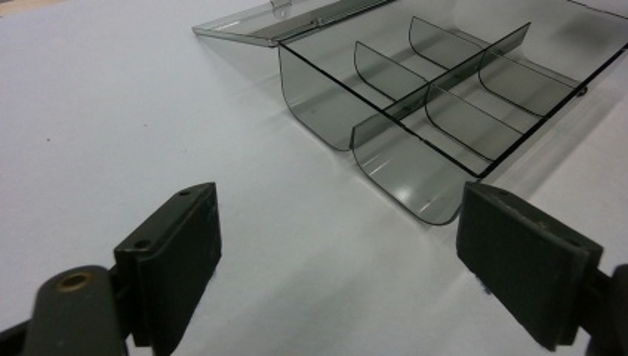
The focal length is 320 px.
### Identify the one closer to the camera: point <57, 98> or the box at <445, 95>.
box at <445, 95>

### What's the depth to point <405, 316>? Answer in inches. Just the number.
5.0

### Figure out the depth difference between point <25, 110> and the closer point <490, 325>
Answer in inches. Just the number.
3.1

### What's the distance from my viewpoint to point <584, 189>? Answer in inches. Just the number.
6.7

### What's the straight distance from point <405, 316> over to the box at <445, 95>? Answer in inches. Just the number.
4.7

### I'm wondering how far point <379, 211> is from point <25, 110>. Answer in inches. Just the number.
9.0

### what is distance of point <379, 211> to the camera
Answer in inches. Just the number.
6.3

